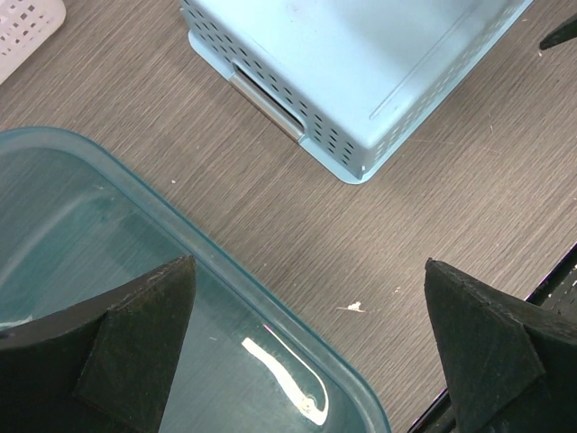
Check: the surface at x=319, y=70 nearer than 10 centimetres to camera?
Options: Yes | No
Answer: No
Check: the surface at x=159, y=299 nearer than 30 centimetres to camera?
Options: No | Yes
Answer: Yes
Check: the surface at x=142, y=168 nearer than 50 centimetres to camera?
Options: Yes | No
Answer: Yes
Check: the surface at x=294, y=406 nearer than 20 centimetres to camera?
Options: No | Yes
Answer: No
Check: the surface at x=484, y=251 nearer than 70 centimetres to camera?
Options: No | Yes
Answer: Yes
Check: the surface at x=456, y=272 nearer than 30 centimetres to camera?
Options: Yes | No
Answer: Yes
